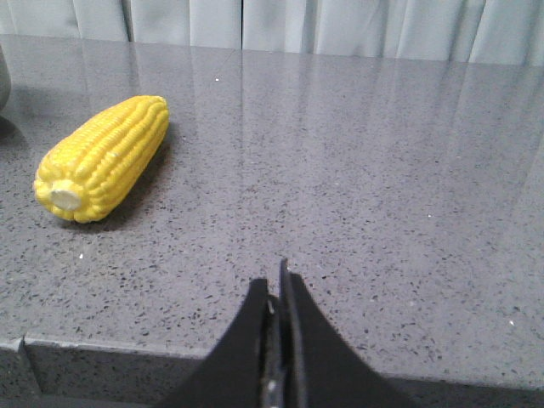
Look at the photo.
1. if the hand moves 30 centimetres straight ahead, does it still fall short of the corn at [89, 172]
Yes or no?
No
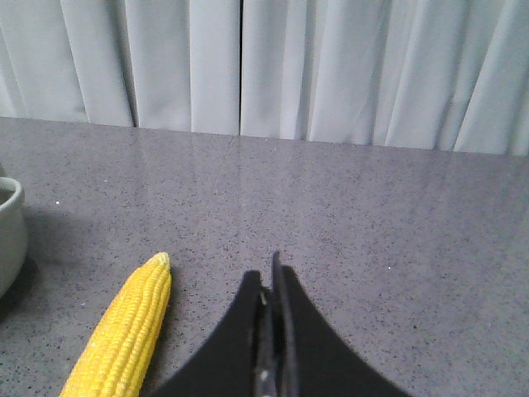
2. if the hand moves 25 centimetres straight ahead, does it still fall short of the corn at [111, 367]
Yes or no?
No
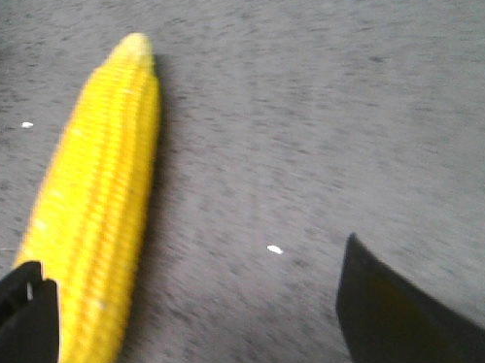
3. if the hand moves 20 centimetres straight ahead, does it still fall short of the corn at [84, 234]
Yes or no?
No
